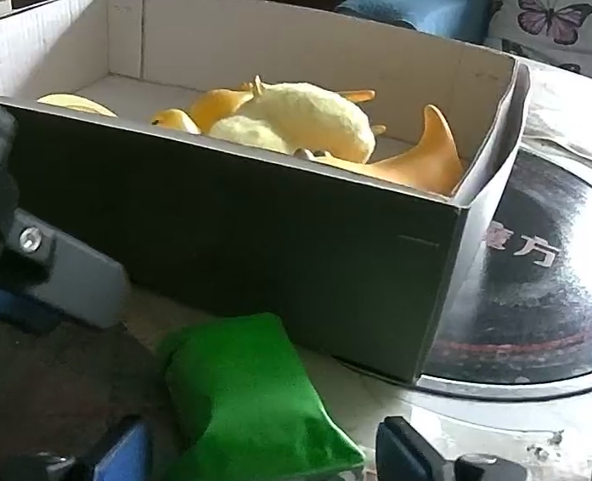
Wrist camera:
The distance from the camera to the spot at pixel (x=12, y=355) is 0.230 meters.
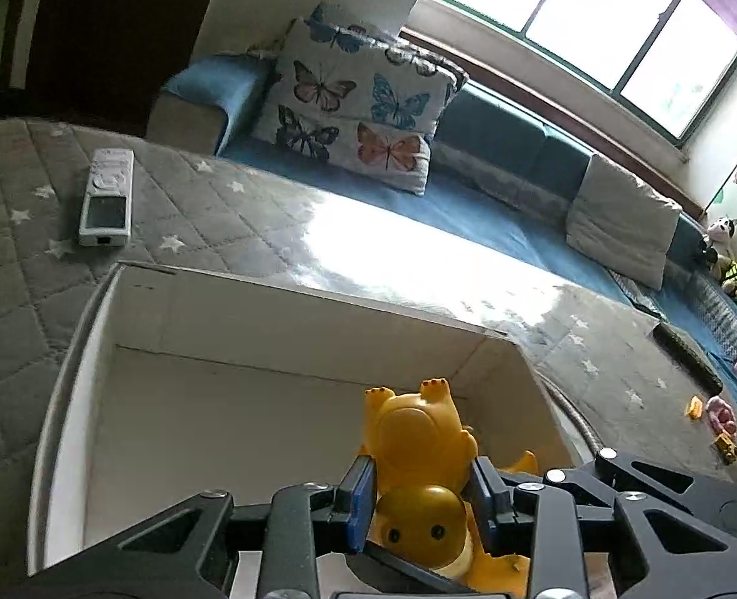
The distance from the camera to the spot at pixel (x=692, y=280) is 2.086 meters.
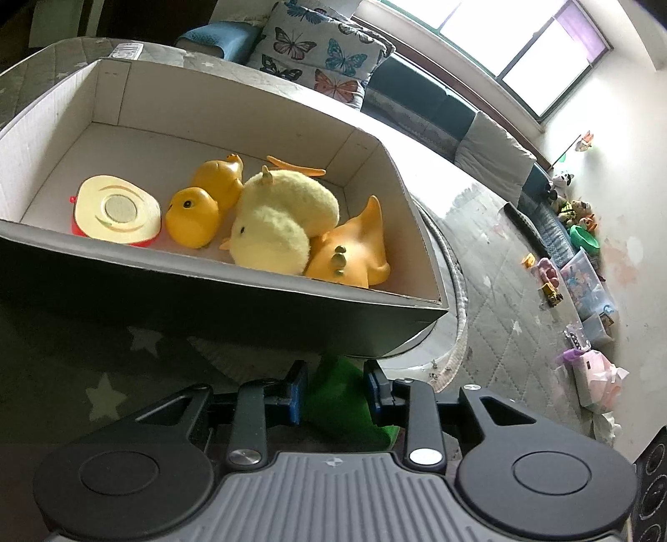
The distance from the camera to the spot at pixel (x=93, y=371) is 0.121 meters.
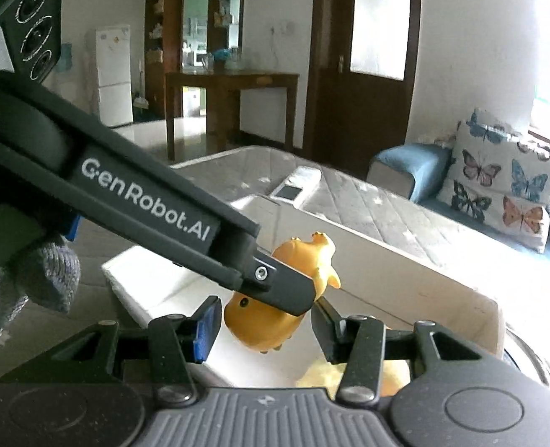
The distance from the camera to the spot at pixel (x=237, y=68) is 2.503 meters.
